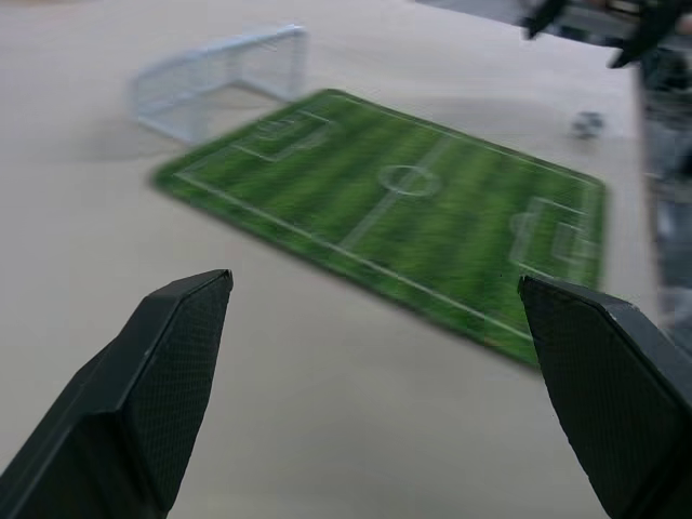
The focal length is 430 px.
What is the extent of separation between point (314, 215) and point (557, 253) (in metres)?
0.133

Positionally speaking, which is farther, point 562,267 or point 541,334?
point 562,267

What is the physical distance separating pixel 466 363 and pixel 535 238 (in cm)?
10.6

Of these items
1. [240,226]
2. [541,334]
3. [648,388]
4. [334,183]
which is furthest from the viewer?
[334,183]

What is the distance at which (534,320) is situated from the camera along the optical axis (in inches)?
3.83

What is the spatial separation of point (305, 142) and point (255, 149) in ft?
0.120

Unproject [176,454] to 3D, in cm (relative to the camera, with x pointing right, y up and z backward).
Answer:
(-2.8, -3.2, -7.0)

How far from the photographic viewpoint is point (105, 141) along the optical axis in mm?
269

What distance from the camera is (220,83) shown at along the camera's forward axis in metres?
0.360

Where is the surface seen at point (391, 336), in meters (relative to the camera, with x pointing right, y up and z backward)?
(0.019, -0.031, -0.175)

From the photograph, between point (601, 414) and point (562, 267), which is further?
point (562, 267)

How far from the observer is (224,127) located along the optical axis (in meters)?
0.297

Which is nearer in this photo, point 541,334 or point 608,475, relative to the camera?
point 608,475

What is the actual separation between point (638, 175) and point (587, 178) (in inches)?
1.97

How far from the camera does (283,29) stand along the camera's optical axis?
301mm

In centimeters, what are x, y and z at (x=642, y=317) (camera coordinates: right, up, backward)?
(5.0, -1.0, -7.1)

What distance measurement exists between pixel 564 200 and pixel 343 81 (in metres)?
0.230

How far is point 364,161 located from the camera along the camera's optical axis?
0.929 feet

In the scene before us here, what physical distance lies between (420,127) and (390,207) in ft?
0.407

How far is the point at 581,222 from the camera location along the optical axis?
0.843 feet

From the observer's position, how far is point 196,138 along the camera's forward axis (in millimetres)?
279

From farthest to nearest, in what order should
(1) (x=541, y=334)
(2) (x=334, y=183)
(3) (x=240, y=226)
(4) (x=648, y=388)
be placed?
(2) (x=334, y=183), (3) (x=240, y=226), (1) (x=541, y=334), (4) (x=648, y=388)

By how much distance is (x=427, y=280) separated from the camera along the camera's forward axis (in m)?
0.200
